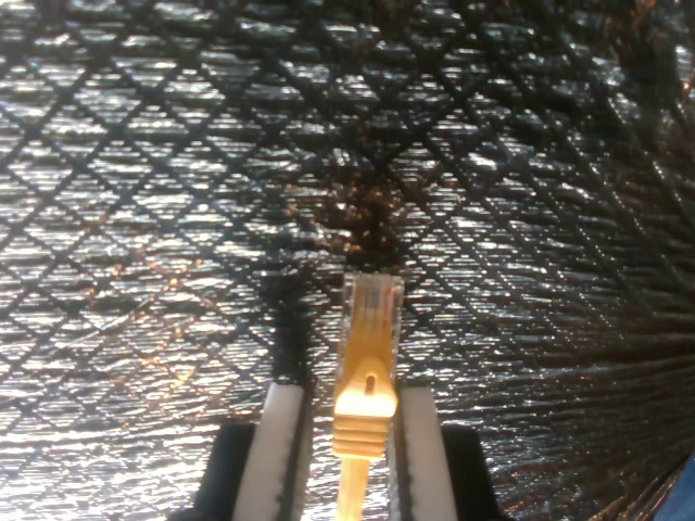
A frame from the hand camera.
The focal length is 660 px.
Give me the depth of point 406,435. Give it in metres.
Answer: 0.118
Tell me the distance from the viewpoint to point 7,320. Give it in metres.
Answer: 0.127
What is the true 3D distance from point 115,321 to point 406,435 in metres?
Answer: 0.060
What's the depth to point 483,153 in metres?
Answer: 0.119
